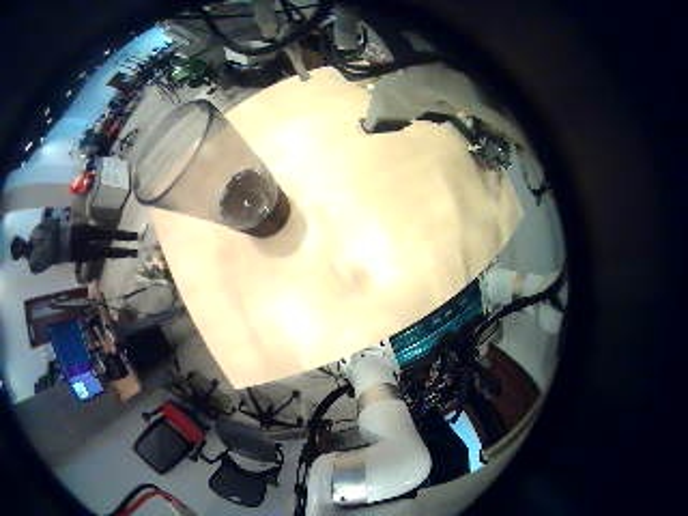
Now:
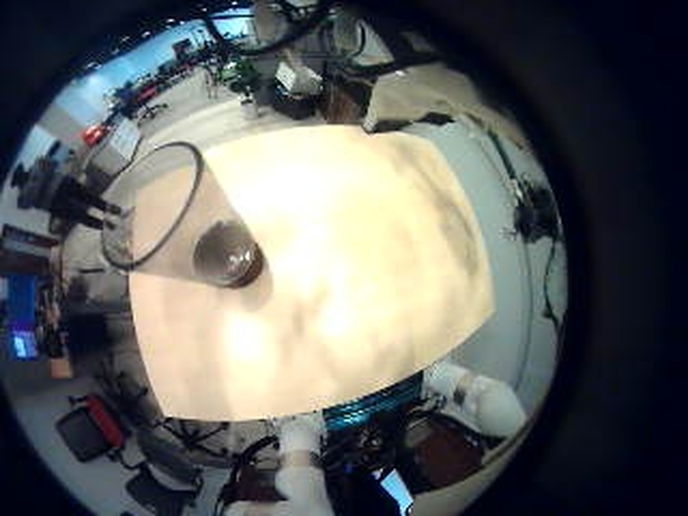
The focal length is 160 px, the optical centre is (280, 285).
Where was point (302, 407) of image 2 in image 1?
[369, 335]
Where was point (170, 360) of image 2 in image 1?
[230, 327]
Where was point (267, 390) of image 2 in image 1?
[329, 327]
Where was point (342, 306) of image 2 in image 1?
[380, 221]
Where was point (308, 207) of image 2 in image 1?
[313, 142]
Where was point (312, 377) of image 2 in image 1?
[371, 302]
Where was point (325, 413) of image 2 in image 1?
[393, 344]
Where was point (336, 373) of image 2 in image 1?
[392, 296]
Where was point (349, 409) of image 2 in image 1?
[415, 336]
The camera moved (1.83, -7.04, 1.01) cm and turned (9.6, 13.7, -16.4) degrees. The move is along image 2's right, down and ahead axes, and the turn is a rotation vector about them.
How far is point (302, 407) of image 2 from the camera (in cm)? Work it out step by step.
Match in image 1: (369, 335)
Lens distortion: too large to triangulate
Depth by eye: about 31.2 cm
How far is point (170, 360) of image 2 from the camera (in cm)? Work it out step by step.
Match in image 1: (230, 327)
Lens distortion: too large to triangulate
Depth by eye: about 33.6 cm
